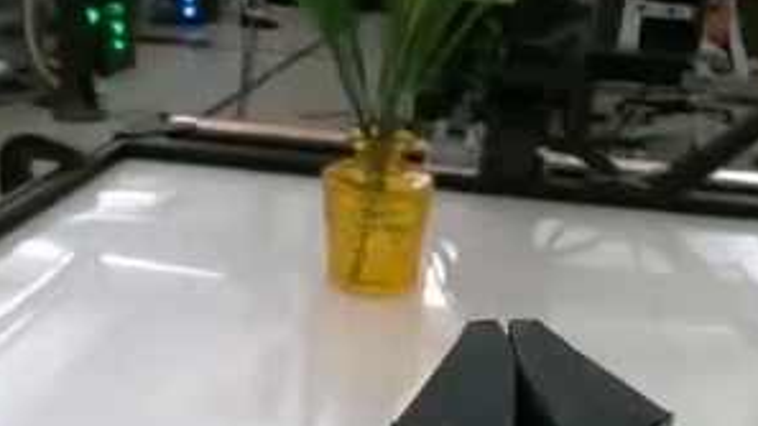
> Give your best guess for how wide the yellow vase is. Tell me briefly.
Around 0.064 metres, I'd say.
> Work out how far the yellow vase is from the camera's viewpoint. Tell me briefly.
Close to 0.523 metres.
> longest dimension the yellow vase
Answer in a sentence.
It comes to about 0.101 metres.
